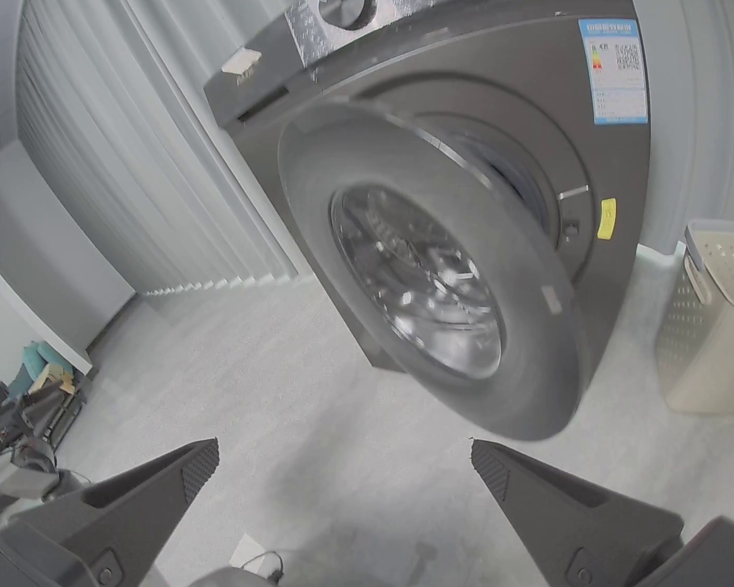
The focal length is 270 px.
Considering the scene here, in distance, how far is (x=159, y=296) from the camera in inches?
99.59

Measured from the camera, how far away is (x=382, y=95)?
0.295m

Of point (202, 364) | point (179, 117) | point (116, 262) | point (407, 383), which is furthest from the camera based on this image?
point (116, 262)

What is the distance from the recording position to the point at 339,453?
0.671m

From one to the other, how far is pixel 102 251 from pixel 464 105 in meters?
3.868

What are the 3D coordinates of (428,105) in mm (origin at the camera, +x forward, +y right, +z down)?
(289, 78, -226)

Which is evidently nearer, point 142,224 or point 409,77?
point 409,77

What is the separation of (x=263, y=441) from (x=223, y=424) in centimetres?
24.1

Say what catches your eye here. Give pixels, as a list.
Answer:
- washing machine [454, 156]

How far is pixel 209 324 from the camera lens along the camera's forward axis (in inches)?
59.95

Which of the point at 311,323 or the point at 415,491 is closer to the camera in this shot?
the point at 415,491

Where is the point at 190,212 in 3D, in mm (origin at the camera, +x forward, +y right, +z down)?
(1398, -1042, -498)

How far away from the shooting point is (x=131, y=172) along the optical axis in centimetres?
127.2

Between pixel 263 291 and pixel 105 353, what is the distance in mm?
2369

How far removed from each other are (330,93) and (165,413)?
1469 millimetres

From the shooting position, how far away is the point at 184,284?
2.099 meters

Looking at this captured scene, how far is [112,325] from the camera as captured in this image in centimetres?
265.5

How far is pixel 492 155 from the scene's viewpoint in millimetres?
301
